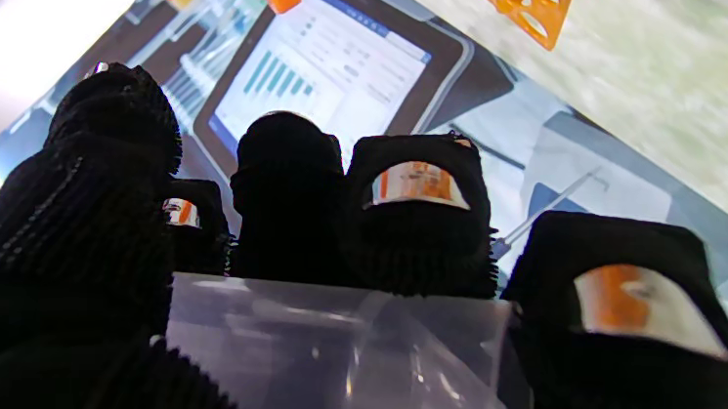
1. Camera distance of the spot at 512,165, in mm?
That's 658 millimeters.
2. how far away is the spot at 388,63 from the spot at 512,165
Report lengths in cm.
~24 centimeters
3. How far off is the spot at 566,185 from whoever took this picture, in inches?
Approximately 25 inches.
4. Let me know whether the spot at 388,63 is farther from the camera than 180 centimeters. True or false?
False
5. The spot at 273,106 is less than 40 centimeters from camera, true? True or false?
False
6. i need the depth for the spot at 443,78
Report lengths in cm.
Close to 74 centimeters.
